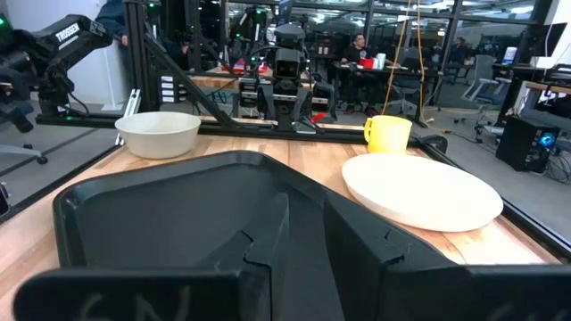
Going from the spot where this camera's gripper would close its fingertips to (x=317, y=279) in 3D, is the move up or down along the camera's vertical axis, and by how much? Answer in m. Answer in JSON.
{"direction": "down", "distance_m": 0.112}

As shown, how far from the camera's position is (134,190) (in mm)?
465

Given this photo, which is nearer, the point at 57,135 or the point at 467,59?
the point at 57,135

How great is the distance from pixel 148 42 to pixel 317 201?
581 mm

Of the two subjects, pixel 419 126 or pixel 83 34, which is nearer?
pixel 83 34

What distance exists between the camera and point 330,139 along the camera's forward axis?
2.480 feet

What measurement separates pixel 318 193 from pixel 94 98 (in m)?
4.382

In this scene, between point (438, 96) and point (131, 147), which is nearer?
point (131, 147)

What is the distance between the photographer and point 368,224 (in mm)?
78

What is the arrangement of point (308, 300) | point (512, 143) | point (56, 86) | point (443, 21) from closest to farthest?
point (308, 300) < point (56, 86) < point (512, 143) < point (443, 21)

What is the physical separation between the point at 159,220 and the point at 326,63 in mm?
4005

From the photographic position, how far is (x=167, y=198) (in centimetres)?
45.0

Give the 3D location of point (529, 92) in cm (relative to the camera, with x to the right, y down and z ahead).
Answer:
(295.8, -82.8, 346.8)

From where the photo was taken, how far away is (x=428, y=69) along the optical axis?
408.4cm

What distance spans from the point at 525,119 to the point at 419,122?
1.407 m

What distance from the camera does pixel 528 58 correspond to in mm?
3520

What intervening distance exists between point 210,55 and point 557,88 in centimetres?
345.2

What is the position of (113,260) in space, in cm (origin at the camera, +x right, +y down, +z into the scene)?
(-19.0, 11.1, 31.9)

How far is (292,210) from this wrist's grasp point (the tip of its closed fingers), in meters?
0.338

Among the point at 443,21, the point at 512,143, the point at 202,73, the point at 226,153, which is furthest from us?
the point at 443,21

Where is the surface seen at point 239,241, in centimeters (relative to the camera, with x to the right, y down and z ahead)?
(-1.1, 1.9, 7.0)

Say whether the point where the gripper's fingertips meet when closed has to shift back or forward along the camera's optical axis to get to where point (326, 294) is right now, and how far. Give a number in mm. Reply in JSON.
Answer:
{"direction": "forward", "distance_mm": 189}

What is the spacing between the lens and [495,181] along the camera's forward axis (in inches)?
105.79

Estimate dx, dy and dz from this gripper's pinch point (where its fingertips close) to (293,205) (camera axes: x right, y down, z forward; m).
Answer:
(0.002, 0.052, 0.347)

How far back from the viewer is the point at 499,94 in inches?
162.66

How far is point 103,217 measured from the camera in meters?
0.392

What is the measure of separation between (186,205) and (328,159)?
335 mm
